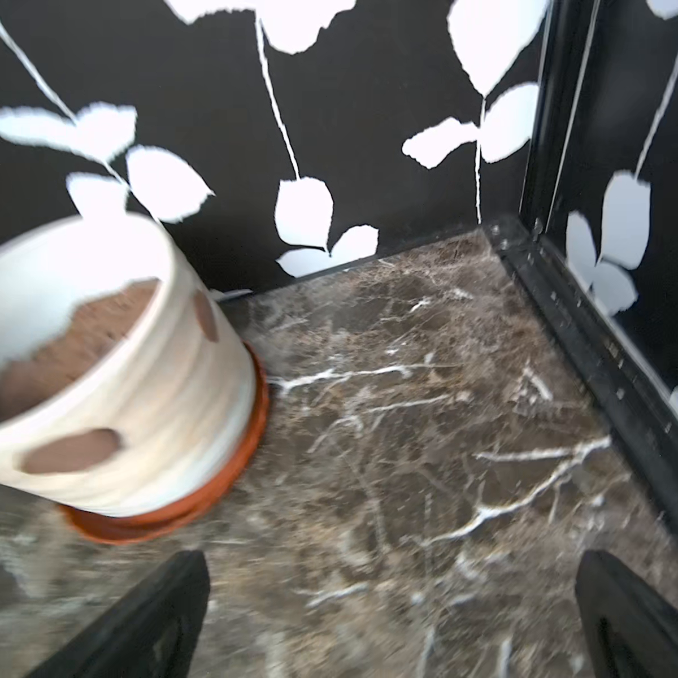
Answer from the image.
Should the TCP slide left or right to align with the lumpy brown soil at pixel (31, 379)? Left.
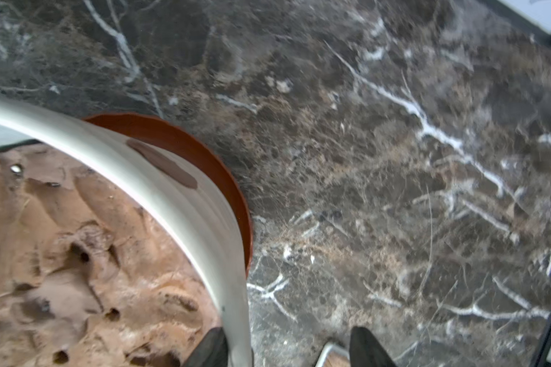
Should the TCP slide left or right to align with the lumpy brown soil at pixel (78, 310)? Left.
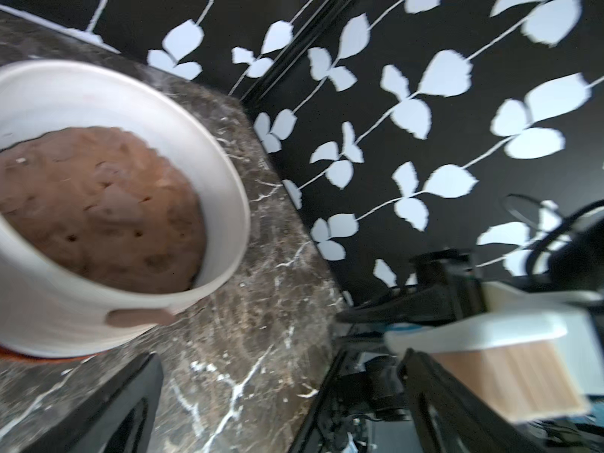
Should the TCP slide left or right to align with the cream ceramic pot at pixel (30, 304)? Left.
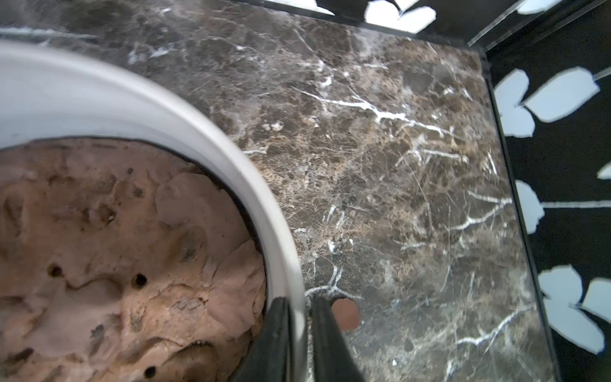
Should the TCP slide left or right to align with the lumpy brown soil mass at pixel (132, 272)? Left.
